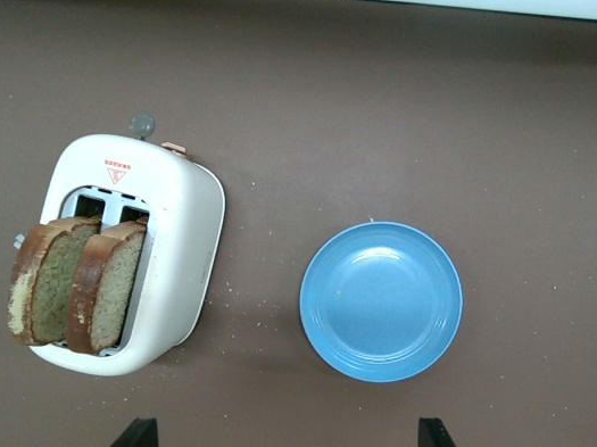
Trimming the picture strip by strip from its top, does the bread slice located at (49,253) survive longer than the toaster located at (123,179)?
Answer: yes
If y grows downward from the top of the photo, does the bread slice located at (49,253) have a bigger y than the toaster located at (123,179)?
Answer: yes
